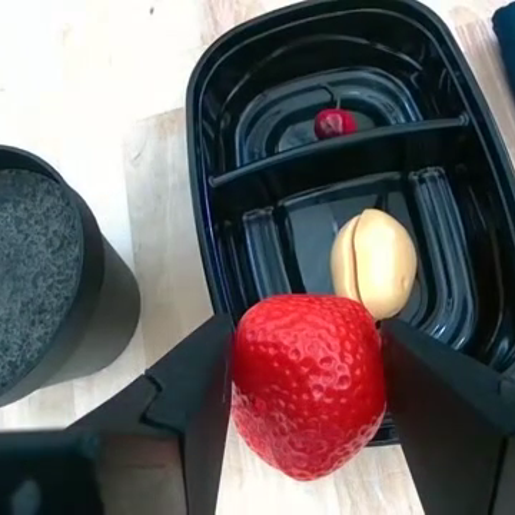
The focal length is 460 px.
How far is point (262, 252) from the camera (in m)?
0.275
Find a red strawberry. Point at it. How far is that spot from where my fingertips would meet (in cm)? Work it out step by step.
Where the fingertips would meet: at (315, 343), depth ≈ 11.0 cm
Red strawberry: at (308, 405), depth ≈ 8.8 cm
Ahead = object depth - fingertip depth = 8.8 - 11.0 = -2.2 cm
Right of the fingertips ≈ -0.3 cm
Down from the fingertips ≈ 0.8 cm
Distance = sqrt(ahead^2 + right^2 + down^2) = sqrt((-2.2)^2 + (-0.3)^2 + 0.8^2) = 2.4 cm
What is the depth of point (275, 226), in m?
0.280
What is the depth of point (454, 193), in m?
0.264
